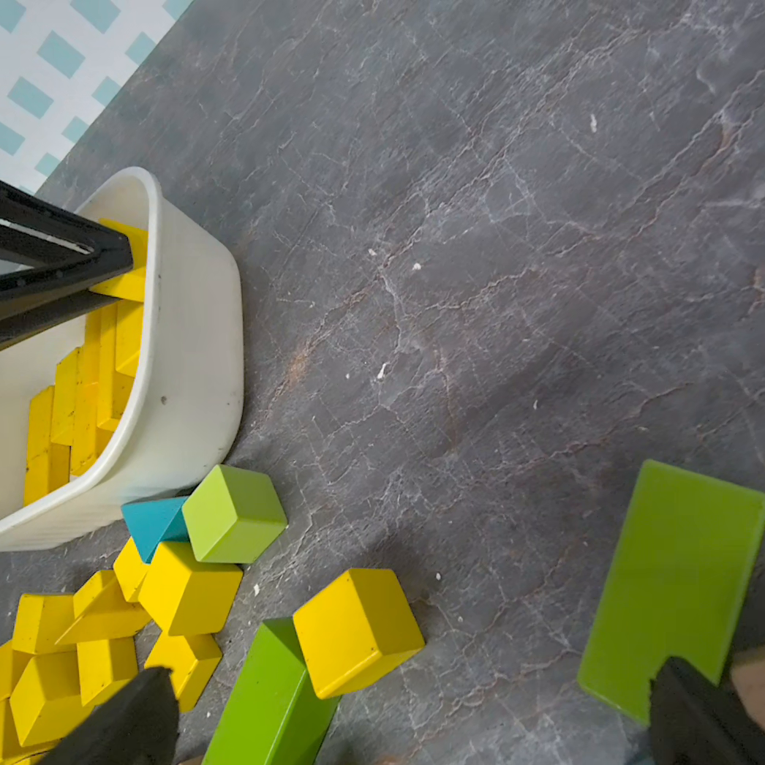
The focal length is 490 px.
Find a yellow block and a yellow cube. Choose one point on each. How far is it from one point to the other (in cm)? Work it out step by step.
Yellow block: at (357, 629), depth ≈ 16.4 cm
Yellow cube: at (191, 656), depth ≈ 22.4 cm
Offset across the image ≈ 8.9 cm
Depth offset = 22.4 − 16.4 = 6.0 cm
Straight-line distance = √(offset across the image² + depth offset²) = √(8.9² + 6.0²) = 10.7 cm
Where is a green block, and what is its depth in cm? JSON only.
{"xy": [693, 525], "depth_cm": 12.0}
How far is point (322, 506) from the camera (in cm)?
22.2
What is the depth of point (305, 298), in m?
0.260
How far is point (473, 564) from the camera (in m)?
0.178
